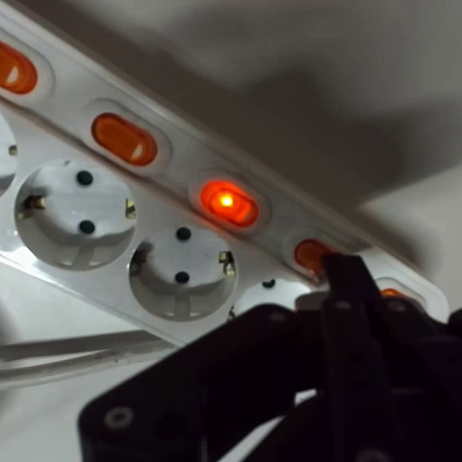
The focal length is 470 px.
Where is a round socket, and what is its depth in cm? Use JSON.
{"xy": [75, 213], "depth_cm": 17.9}
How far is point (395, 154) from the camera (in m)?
0.211
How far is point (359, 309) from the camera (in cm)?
12.6
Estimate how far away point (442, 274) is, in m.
0.238
